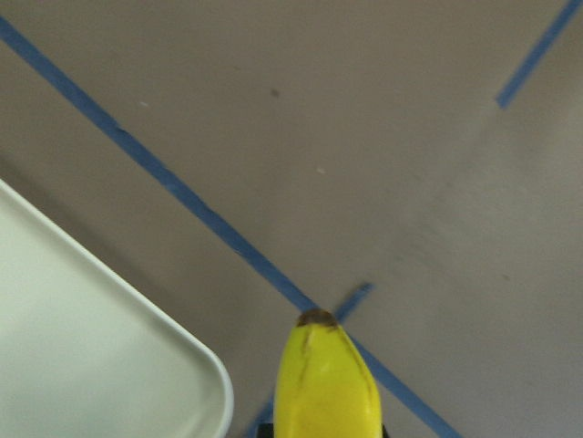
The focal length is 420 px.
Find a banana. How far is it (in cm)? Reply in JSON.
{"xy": [326, 392], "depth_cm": 12.3}
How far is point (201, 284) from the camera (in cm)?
26.3
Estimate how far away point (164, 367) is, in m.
0.252
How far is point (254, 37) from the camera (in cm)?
28.3
